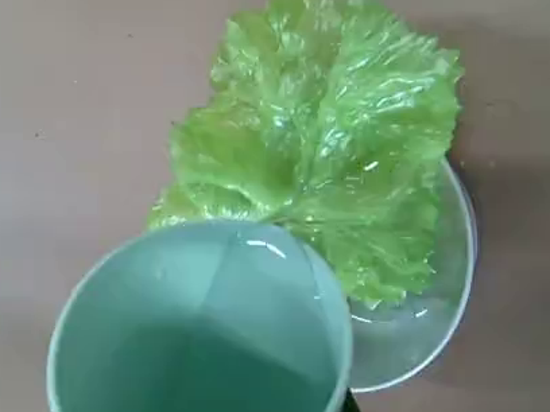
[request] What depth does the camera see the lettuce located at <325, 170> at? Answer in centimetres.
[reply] About 20.0 centimetres.
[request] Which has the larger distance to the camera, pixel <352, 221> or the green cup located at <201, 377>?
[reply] Pixel <352, 221>.
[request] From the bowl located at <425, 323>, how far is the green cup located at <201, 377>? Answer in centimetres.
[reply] About 8.4 centimetres.
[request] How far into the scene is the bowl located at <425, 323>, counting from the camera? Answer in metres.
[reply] About 0.193 metres.
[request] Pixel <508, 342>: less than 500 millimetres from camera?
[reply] Yes.
